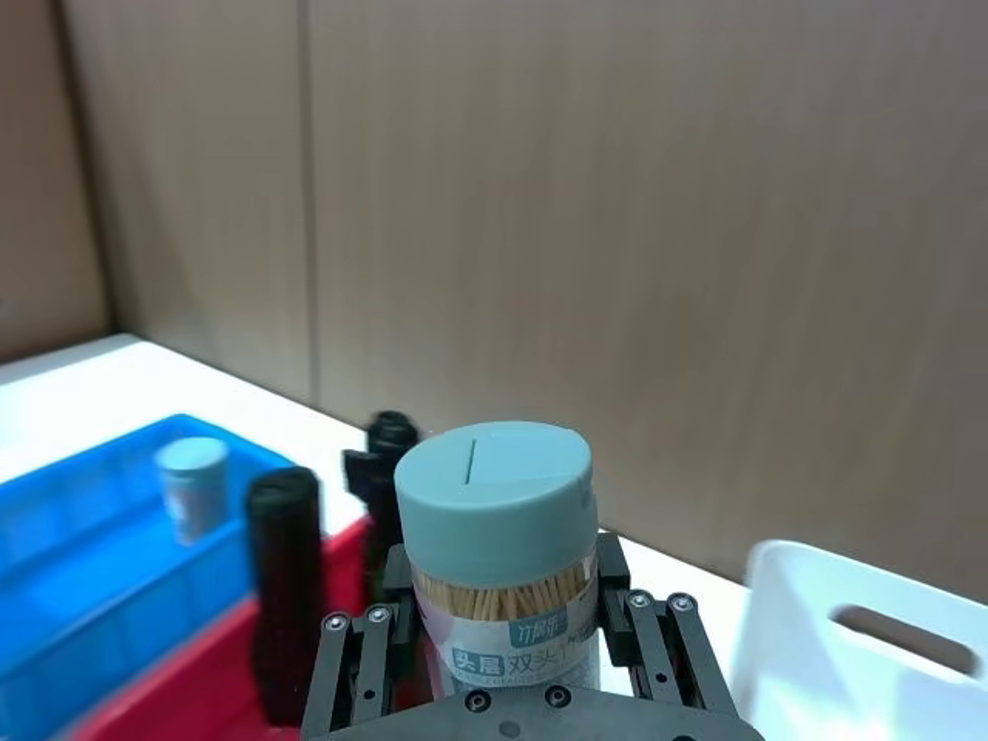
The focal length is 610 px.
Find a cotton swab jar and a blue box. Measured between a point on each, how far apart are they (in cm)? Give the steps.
Cotton swab jar: at (496, 494), depth ≈ 12.2 cm
Blue box: at (115, 544), depth ≈ 50.2 cm
Offset across the image ≈ 33.6 cm
Depth offset = 50.2 − 12.2 = 38.0 cm
Straight-line distance = √(offset across the image² + depth offset²) = √(33.6² + 38.0²) = 50.7 cm
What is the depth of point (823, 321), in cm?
42.7
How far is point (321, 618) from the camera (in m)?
0.350
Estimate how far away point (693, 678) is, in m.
0.123
